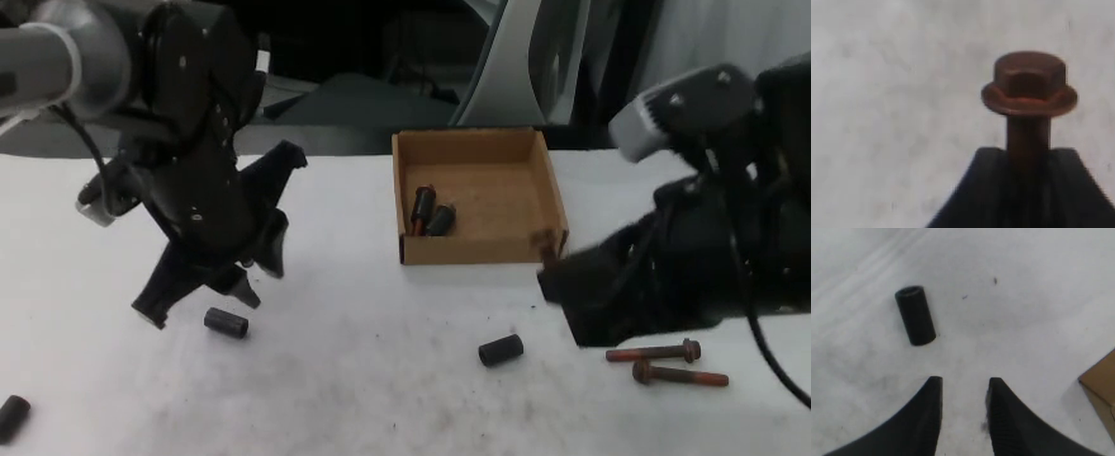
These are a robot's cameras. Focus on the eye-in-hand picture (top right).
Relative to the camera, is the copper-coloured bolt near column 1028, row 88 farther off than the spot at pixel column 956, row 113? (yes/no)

no

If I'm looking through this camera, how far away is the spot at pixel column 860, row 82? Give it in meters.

0.369 m

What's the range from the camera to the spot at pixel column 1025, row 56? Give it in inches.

4.4 in

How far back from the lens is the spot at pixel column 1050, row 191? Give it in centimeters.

10.5 cm

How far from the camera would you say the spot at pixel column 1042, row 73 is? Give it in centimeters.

10.4 cm

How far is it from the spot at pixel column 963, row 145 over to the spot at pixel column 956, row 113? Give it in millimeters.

22 mm

